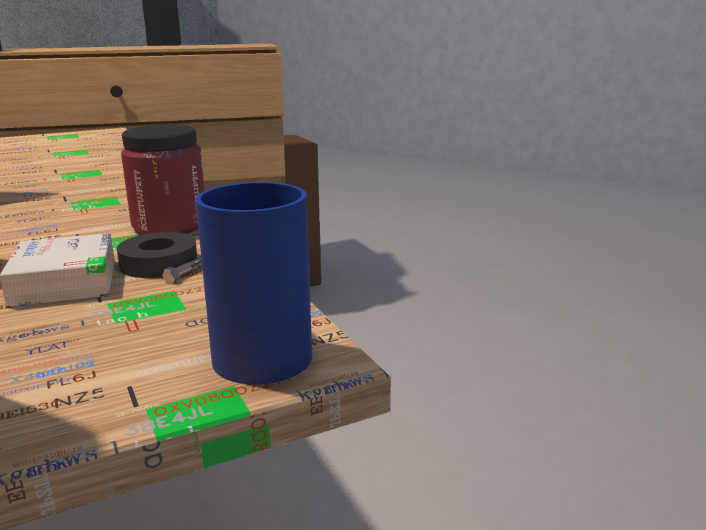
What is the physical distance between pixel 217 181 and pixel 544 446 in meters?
1.066

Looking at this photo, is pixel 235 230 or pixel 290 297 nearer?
pixel 235 230

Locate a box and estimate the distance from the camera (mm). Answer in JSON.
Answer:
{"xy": [58, 270], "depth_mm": 514}

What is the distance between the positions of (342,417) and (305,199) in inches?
5.43

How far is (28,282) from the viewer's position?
511 millimetres

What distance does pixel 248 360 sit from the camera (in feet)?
1.313

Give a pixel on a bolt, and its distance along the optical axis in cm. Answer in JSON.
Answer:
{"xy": [177, 271], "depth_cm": 55.6}

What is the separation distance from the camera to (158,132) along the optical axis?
65.2 cm

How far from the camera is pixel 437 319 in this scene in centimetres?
203.8

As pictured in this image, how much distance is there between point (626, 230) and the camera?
111.38 inches

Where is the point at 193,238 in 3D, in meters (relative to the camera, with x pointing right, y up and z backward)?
(-0.148, 0.024, -0.606)

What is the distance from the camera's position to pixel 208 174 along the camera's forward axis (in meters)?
1.682

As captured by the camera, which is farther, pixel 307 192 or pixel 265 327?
pixel 307 192

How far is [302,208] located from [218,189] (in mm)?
63

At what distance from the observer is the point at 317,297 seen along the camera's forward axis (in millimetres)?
2195

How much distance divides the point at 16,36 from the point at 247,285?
3699mm

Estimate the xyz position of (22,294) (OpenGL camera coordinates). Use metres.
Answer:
(-0.260, -0.023, -0.513)

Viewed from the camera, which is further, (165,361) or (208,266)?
(165,361)

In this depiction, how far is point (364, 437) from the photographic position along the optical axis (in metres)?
1.479
